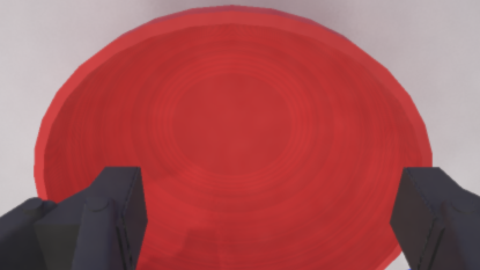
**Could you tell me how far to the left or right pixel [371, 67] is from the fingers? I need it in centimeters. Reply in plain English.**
The left/right gap between the gripper fingers and pixel [371, 67] measures 2.5 centimeters to the right.

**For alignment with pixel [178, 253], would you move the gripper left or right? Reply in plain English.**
To reach pixel [178, 253], the hand has to go left.

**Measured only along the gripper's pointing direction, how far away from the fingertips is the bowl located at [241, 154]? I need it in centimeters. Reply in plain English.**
The remaining forward travel before the fingers are even with the bowl located at [241, 154] is 6.0 centimeters.

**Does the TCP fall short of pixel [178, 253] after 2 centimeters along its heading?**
Yep

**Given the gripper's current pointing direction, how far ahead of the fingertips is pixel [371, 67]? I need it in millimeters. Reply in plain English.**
Pixel [371, 67] lies ahead of the gripper tips, along the gripper axis, by 10 millimeters.

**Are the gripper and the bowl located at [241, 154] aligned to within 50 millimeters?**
Yep

